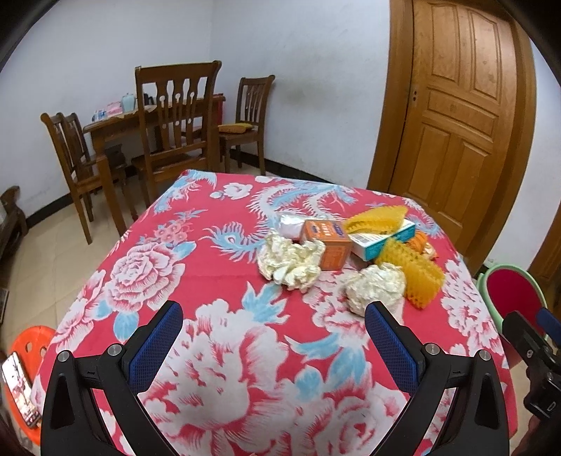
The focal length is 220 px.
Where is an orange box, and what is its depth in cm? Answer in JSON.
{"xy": [330, 232], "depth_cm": 24.0}
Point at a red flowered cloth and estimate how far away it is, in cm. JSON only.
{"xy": [267, 369], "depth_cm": 15.8}
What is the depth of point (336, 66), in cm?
108.1
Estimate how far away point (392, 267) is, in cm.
19.7
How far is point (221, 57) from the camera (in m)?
1.694
